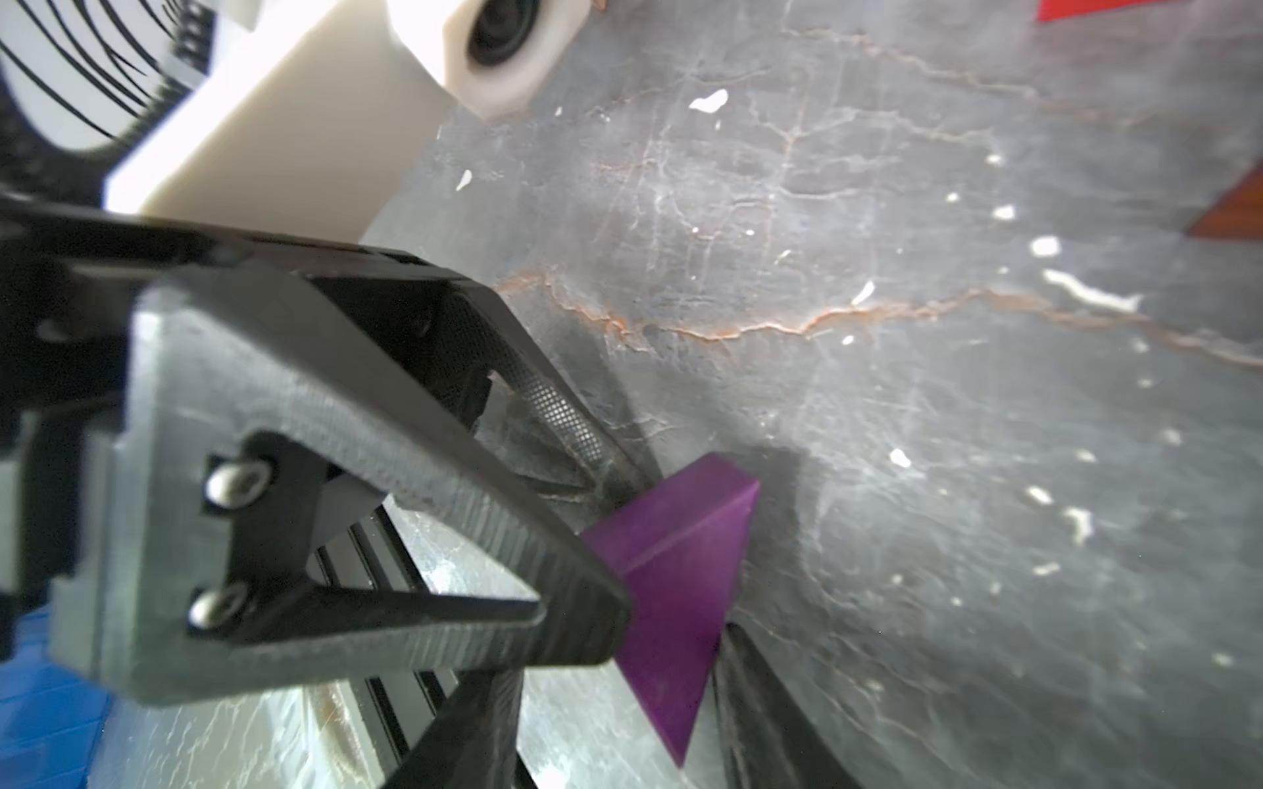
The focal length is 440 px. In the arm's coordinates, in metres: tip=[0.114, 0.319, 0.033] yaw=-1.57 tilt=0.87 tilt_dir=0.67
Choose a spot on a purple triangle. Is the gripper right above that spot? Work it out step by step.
Purple triangle: at (678, 601)
Where the gripper would land: (621, 644)
Gap right in the picture ≈ 0.014 m
Gap up in the picture ≈ 0.010 m
Picture right, in the arm's axes = (cos(yaw), sin(yaw)) = (cos(-1.57), sin(-1.57)) = (0.001, -1.000)
Picture up, in the arm's axes = (-sin(yaw), cos(yaw)) = (1.000, 0.001)
Move = gap right · picture right + gap up · picture up = 0.014 · (0.001, -1.000) + 0.010 · (1.000, 0.001) = (0.010, -0.014) m
Goal = tip + move = (0.114, 0.319) + (0.010, -0.014) = (0.124, 0.305) m
Distance to move = √(0.010² + (-0.014)²) = 0.017 m
Lined up (within 0.02 m)? 0.017 < 0.02, so yes
